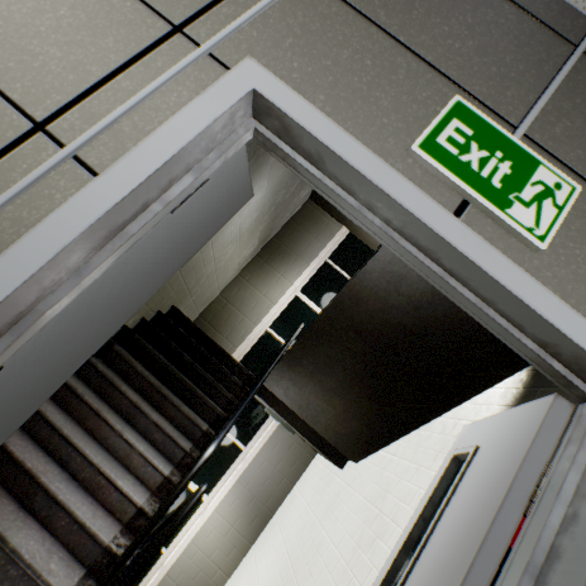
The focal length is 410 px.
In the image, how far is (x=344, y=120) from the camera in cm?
117

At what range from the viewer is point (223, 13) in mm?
1204

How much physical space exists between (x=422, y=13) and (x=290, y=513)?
6.18m

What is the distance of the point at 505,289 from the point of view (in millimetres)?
1091

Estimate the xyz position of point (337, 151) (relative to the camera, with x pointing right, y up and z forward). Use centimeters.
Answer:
(13, 41, 111)

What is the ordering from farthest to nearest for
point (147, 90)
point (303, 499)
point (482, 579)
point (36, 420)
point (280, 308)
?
point (280, 308), point (303, 499), point (36, 420), point (482, 579), point (147, 90)

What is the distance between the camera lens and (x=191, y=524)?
6.58 meters

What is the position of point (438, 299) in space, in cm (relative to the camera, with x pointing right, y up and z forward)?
(121, -4, 334)

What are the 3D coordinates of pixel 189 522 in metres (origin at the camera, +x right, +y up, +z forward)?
(-1.57, -3.45, 6.59)

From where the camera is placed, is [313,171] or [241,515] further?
[241,515]

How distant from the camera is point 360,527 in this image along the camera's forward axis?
12.9 ft

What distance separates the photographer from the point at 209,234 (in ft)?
5.29

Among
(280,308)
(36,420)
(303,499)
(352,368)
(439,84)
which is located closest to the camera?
(439,84)

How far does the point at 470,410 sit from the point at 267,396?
2.63 meters

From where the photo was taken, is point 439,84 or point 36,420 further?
point 36,420

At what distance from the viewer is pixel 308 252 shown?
25.2ft

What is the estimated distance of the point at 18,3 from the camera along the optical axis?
3.65ft

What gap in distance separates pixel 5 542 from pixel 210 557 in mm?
4875

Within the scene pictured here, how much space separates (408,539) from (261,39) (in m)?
2.07

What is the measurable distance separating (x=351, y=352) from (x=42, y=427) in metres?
2.65

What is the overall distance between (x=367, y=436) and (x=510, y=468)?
358 cm

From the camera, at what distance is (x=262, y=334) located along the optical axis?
7.40 meters

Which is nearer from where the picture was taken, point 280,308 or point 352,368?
point 352,368
